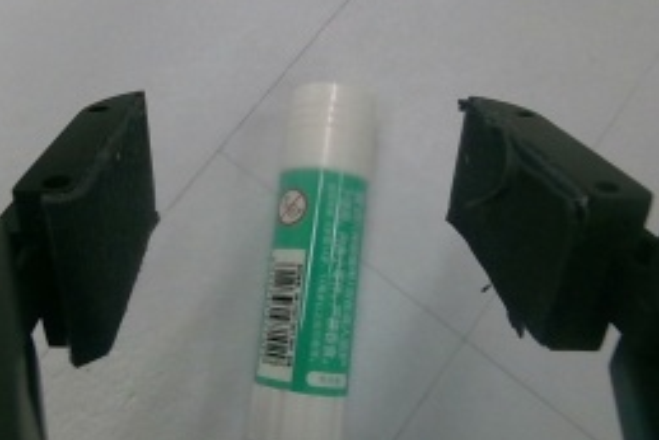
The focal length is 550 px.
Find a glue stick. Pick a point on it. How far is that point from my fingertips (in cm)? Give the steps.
Where the fingertips would meet: at (291, 164), depth ≈ 10.8 cm
Glue stick: at (329, 158), depth ≈ 14.6 cm
Forward = object depth − fingertip depth = 14.6 − 10.8 = 3.8 cm
Right of the fingertips ≈ 1.2 cm
Down from the fingertips ≈ -0.3 cm
Straight-line distance = √(forward² + right² + down²) = √(3.8² + 1.2² + (-0.3)²) = 4.0 cm
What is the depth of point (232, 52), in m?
0.182
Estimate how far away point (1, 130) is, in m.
0.177
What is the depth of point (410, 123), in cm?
17.4
